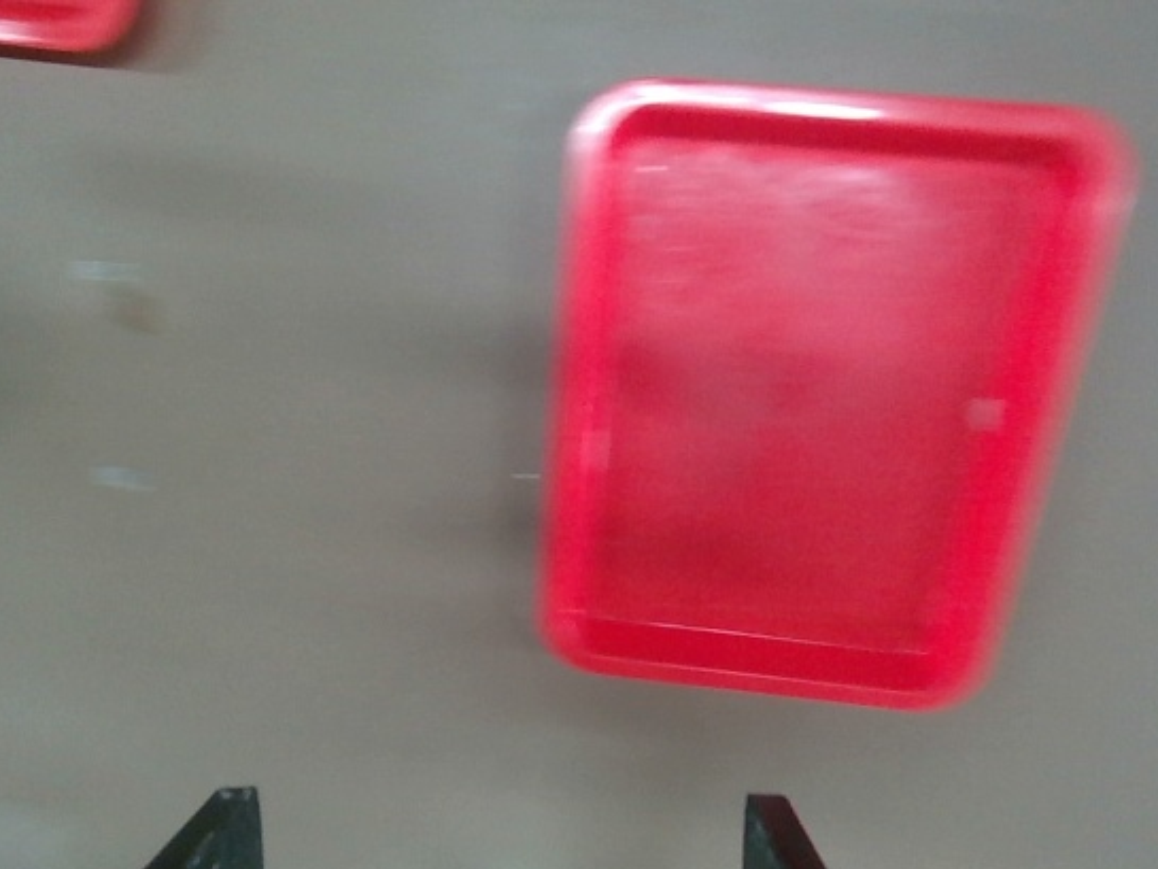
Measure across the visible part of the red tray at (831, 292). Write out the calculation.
Physical size: about 32.9 cm
Opposite edges: (817, 695), (855, 93)
Apparent size = sqrt((855 - 817)^2 + (695 - 93)^2) = 603 px
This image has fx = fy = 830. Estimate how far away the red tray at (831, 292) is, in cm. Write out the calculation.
Depth = focal length * physical size / apparent size = 830 * 32.9 / 603 = 45.3 cm
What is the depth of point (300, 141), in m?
0.448
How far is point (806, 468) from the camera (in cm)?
48.0
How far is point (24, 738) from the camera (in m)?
0.619
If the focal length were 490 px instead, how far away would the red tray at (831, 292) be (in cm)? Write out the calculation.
Depth = focal length * physical size / apparent size = 490 * 32.9 / 603 = 26.7 cm
